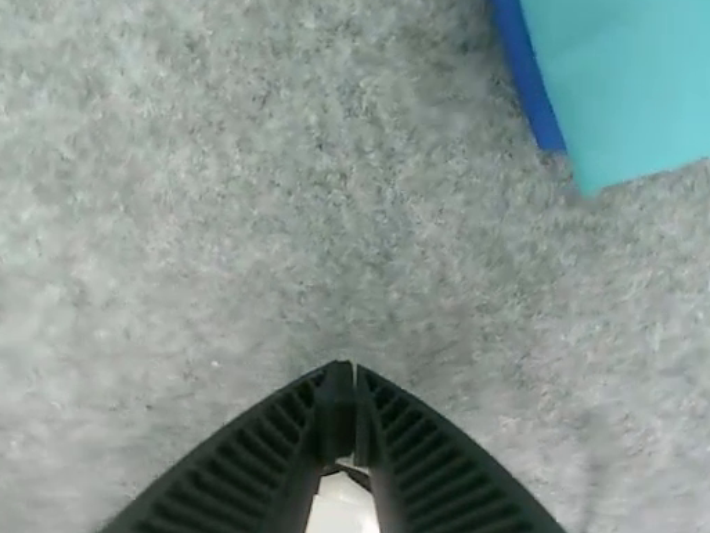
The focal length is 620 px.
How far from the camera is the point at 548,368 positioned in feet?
0.751

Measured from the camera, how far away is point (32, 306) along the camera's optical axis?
23.3cm

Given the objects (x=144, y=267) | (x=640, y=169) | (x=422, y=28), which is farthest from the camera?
(x=144, y=267)

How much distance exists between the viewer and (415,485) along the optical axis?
96 millimetres

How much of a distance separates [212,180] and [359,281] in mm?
61

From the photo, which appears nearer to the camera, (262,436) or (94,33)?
(262,436)

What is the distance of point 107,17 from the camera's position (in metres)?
0.204

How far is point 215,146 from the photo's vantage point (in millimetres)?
213

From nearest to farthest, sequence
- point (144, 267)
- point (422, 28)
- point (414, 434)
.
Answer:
point (414, 434)
point (422, 28)
point (144, 267)

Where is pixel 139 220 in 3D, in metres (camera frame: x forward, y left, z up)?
(0.221, 0.074, 0.016)

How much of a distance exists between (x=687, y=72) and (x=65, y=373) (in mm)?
228

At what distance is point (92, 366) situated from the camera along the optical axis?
23.9cm

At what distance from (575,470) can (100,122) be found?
0.215m

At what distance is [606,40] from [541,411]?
5.37 inches

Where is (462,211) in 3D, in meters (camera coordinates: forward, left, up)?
(0.214, -0.037, 0.019)

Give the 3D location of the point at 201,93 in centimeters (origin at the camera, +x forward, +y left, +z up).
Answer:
(20.8, 5.0, 5.6)

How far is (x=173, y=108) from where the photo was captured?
0.210 meters

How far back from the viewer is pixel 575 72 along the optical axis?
167mm

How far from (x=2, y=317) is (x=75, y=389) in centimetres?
3.7

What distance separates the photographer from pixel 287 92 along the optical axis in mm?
206

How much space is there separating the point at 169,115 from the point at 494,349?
139 millimetres

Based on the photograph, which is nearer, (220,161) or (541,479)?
(220,161)
